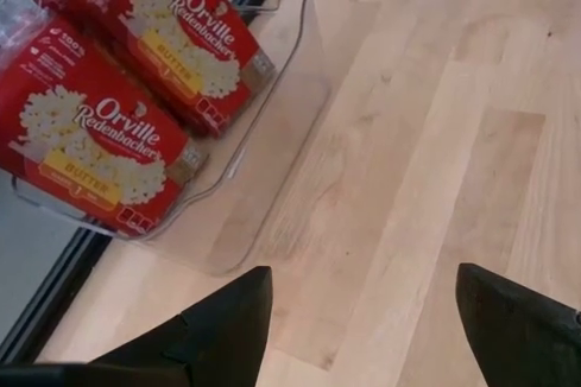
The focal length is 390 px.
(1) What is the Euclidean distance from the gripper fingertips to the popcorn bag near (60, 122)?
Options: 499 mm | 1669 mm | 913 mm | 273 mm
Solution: 273 mm
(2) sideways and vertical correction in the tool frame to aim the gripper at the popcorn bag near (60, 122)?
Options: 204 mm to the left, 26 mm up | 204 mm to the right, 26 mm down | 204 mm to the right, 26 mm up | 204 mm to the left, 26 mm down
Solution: 204 mm to the left, 26 mm up
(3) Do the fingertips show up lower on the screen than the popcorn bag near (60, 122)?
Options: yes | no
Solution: yes
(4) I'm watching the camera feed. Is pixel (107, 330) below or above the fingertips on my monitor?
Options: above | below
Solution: below
